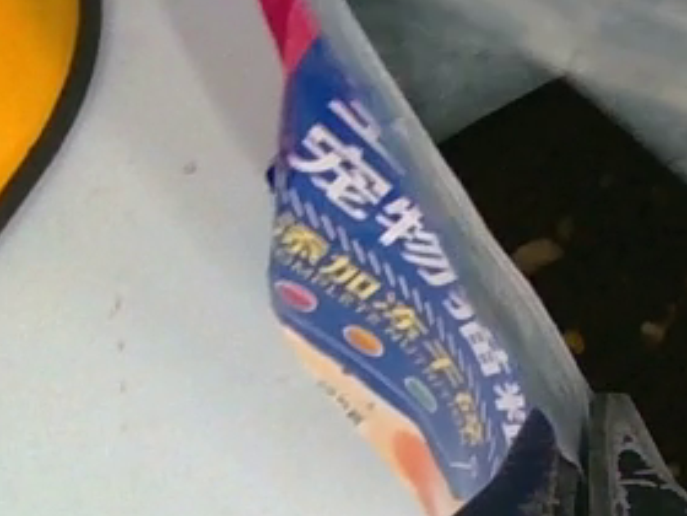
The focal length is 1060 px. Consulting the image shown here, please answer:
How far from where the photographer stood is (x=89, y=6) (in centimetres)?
43.0

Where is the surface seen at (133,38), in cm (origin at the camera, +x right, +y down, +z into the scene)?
(-7.5, -8.3, 43.1)

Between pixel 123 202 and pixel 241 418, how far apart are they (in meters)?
0.092

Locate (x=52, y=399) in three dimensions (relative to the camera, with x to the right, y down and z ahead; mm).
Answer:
(-103, 53, 424)

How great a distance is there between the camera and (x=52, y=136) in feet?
1.398

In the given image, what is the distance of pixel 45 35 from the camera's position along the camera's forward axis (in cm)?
41.4

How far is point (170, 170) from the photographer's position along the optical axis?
0.428 metres

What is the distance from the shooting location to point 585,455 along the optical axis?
114 mm

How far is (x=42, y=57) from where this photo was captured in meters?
0.414

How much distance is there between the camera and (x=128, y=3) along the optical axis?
1.415 ft

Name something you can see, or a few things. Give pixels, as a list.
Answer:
- pet food bag (388, 271)

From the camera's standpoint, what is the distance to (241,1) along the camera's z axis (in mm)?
430

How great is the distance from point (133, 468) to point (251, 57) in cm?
16.2

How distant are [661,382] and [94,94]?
241mm
